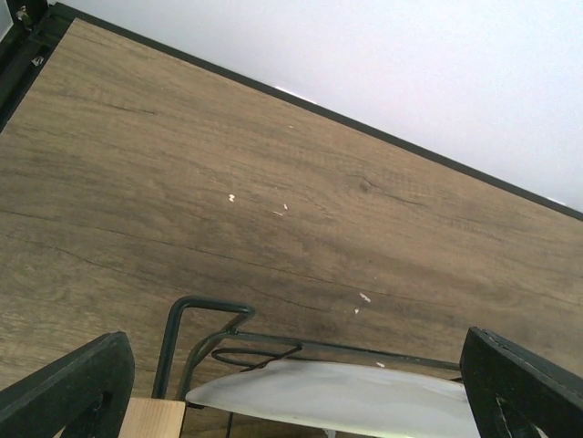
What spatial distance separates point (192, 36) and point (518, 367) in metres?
0.479

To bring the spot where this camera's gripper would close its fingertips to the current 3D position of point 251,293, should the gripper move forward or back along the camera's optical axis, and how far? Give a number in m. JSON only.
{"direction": "forward", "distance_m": 0.253}

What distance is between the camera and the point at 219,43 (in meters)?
0.441

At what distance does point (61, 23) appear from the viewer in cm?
39.4

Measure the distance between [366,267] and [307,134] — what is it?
0.184 m

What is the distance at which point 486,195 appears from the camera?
1.838 ft

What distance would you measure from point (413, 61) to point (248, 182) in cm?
25.4

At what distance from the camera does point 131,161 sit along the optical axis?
352mm

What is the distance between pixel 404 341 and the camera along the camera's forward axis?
15.52 inches

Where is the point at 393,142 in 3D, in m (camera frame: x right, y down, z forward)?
(0.147, -0.119, 0.537)

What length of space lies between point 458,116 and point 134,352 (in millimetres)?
497

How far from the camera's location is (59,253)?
29.6 cm

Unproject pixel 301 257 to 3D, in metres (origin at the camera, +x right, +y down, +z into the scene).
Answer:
(0.006, 0.038, 0.385)

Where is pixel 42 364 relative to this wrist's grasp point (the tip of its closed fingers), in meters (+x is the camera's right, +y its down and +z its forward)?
(-0.188, 0.071, 0.166)

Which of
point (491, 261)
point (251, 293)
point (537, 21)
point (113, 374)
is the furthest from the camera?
point (491, 261)

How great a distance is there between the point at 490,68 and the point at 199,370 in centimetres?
47.0

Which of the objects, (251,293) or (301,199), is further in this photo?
(301,199)

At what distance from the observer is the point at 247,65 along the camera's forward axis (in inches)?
18.35

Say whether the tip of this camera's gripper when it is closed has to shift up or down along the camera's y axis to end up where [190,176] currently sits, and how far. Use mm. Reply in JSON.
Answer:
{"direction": "up", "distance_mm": 82}

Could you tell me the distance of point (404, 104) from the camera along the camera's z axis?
0.498m

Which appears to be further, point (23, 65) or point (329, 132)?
point (329, 132)

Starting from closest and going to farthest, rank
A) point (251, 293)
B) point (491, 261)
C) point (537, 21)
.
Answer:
point (251, 293) → point (537, 21) → point (491, 261)

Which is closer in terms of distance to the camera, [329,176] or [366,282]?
[366,282]

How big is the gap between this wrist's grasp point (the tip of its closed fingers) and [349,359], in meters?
0.290

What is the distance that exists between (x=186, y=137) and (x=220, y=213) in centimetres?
9.6

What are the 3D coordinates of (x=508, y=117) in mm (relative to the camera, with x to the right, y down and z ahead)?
(302, -148, 499)

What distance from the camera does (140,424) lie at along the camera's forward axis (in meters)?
0.118
